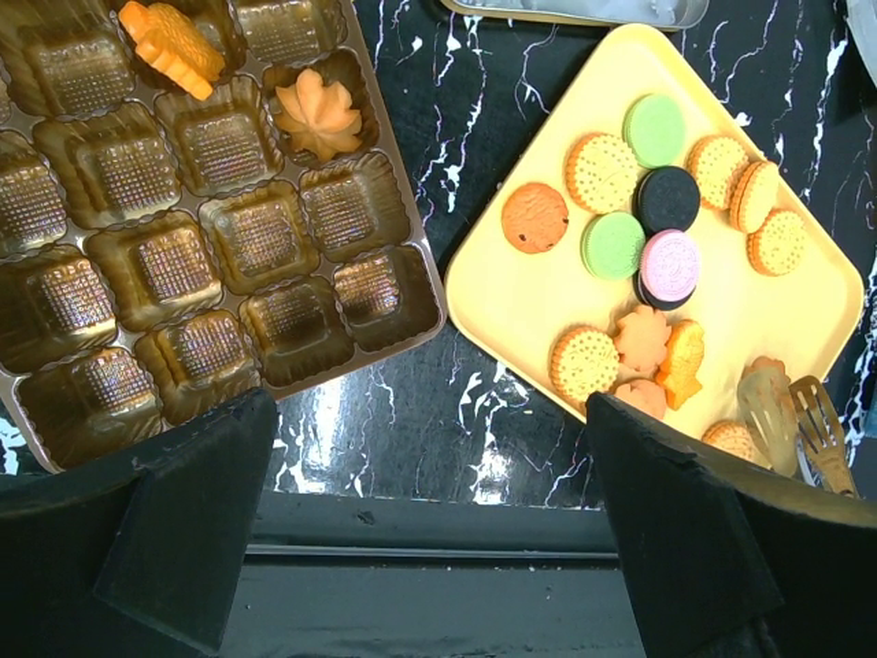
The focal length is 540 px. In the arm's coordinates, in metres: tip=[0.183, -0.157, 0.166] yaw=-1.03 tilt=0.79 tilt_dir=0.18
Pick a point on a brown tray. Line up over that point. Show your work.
Brown tray: pixel (187, 263)
Where the gripper would land: (360, 346)
Gap right in the picture ≈ -0.075 m
Gap up in the picture ≈ 0.036 m
Picture right, in the arm's axes = (cos(yaw), sin(yaw)) = (cos(-1.03), sin(-1.03)) = (0.515, -0.857)
Picture up, in the arm's axes = (-sin(yaw), cos(yaw)) = (0.857, 0.515)
Move = gap right * picture right + gap up * picture up = -0.075 * (0.515, -0.857) + 0.036 * (0.857, 0.515) = (-0.008, 0.083) m
Target = tip + move = (0.183, -0.157) + (-0.008, 0.083) = (0.175, -0.074) m
Distance to move = sqrt((-0.008)^2 + 0.083^2) = 0.083 m
Lined up before moving (within 0.02 m)? 0.083 >= 0.02, so no
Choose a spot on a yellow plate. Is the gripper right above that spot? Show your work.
Yellow plate: pixel (513, 300)
Where the gripper would land: (360, 346)
Gap right in the picture ≈ 0.105 m
Gap up in the picture ≈ 0.015 m
Picture right, in the arm's axes = (cos(yaw), sin(yaw)) = (cos(-1.03), sin(-1.03)) = (0.515, -0.857)
Picture up, in the arm's axes = (-sin(yaw), cos(yaw)) = (0.857, 0.515)
Move = gap right * picture right + gap up * picture up = 0.105 * (0.515, -0.857) + 0.015 * (0.857, 0.515) = (0.067, -0.082) m
Target = tip + move = (0.183, -0.157) + (0.067, -0.082) = (0.250, -0.239) m
Distance to move = sqrt(0.067^2 + (-0.082)^2) = 0.106 m
Lined up (within 0.02 m)? 0.106 >= 0.02, so no
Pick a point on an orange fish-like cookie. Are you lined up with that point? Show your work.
Orange fish-like cookie: pixel (677, 376)
Where the gripper would land: (360, 346)
Gap right in the picture ≈ 0.225 m
Gap up in the picture ≈ -0.036 m
Picture right, in the arm's axes = (cos(yaw), sin(yaw)) = (cos(-1.03), sin(-1.03)) = (0.515, -0.857)
Picture up, in the arm's axes = (-sin(yaw), cos(yaw)) = (0.857, 0.515)
Move = gap right * picture right + gap up * picture up = 0.225 * (0.515, -0.857) + (-0.036) * (0.857, 0.515) = (0.085, -0.211) m
Target = tip + move = (0.183, -0.157) + (0.085, -0.211) = (0.268, -0.368) m
Distance to move = sqrt(0.085^2 + (-0.211)^2) = 0.227 m
Lined up (within 0.02 m)? 0.227 >= 0.02, so no
